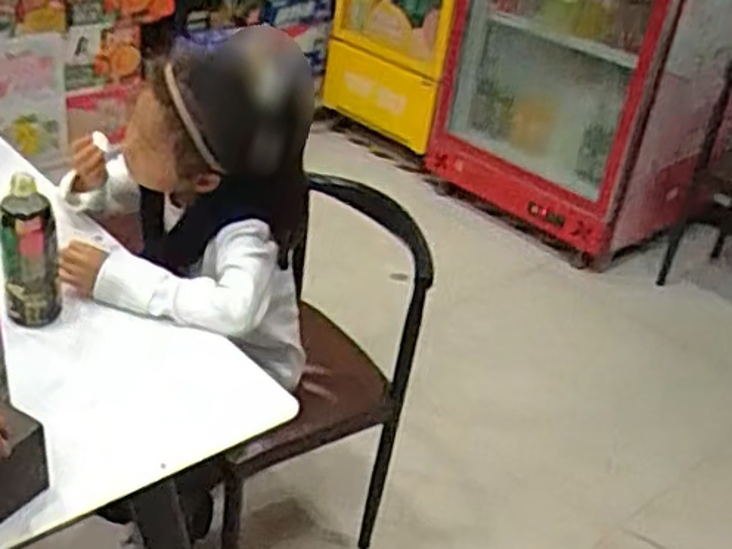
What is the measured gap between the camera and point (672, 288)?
8.194 ft

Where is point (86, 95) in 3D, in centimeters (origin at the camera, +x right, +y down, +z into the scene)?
(-85.7, -55.1, 261.6)

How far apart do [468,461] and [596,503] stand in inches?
11.13

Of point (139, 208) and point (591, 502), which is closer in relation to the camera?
point (139, 208)

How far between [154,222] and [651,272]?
1669 mm

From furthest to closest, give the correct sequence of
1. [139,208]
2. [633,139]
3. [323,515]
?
[633,139] > [323,515] > [139,208]

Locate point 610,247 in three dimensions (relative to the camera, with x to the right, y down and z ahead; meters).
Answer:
(0.690, -0.077, 2.535)

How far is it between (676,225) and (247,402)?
6.148 ft

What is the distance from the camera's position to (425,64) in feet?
9.064

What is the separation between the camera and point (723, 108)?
7.603 ft

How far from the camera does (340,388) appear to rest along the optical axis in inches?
56.00

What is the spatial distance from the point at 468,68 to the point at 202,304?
1849 millimetres

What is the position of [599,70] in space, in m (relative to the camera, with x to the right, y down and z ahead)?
(0.663, -0.582, 2.548)

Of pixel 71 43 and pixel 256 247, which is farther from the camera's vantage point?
pixel 71 43

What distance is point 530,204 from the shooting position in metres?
2.552

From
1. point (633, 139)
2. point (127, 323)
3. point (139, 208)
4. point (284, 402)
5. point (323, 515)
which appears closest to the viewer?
point (284, 402)

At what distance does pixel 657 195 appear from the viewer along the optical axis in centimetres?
248.8

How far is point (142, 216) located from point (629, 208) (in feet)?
5.301

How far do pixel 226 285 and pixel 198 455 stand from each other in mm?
272

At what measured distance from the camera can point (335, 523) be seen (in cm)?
176.0

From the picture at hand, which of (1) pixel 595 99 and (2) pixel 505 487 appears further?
(1) pixel 595 99

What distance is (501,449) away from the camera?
192.6 centimetres

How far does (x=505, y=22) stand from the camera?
261.4 centimetres
